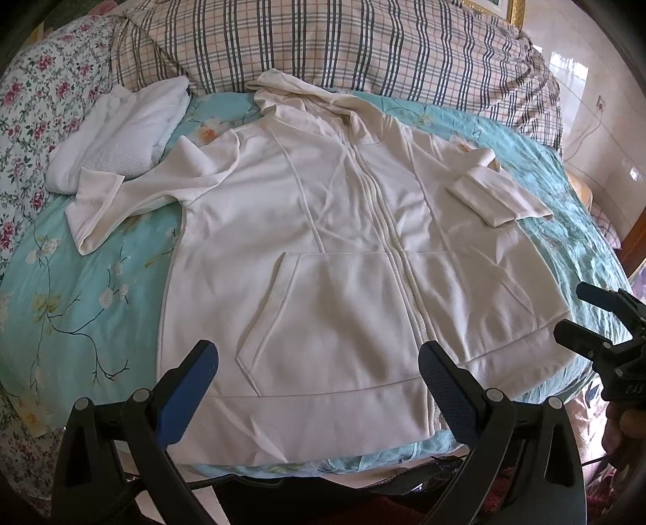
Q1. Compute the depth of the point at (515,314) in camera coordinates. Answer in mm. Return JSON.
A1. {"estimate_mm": 222}

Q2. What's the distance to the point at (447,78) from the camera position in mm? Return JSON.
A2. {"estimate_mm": 470}

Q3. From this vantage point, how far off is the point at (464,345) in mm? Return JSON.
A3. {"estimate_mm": 215}

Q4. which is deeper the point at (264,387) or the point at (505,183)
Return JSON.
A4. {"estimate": "point at (505,183)"}

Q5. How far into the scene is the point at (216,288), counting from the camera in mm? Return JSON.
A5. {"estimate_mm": 245}

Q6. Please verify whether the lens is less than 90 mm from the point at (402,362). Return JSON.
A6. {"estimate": false}

